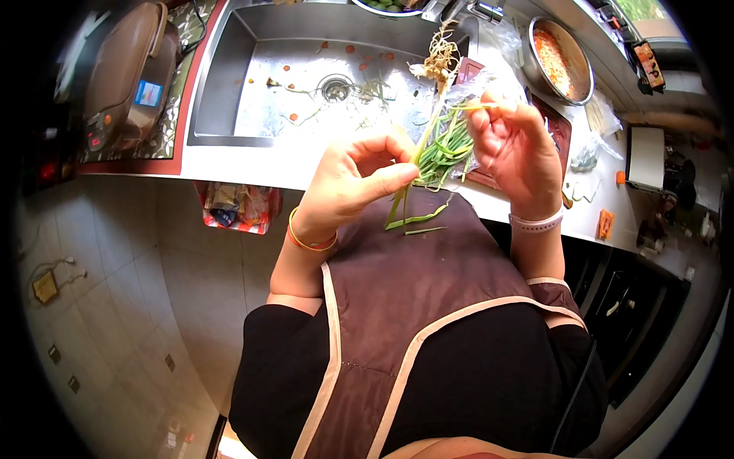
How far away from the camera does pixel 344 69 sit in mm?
569

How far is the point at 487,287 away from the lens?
0.702 ft

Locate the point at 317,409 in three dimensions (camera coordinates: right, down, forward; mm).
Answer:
(-42, 135, 132)

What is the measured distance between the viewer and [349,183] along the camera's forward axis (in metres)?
0.18

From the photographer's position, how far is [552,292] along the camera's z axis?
0.756 ft

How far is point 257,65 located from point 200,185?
0.39 m

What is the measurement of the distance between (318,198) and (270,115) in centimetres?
56.0

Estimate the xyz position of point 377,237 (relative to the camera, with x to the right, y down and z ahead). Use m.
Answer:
(0.003, 0.011, 0.277)

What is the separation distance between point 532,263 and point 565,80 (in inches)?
21.70

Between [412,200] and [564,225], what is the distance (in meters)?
0.56

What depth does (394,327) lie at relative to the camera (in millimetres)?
186

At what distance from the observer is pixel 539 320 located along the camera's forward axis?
0.631 ft

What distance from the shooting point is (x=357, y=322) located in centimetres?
18.6

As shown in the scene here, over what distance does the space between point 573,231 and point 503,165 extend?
64.9 cm

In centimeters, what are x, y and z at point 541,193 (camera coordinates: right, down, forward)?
(14.8, -3.0, 17.0)

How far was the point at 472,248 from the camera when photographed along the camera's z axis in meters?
0.26

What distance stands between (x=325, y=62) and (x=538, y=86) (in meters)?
0.59

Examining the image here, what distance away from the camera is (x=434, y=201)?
0.39 m
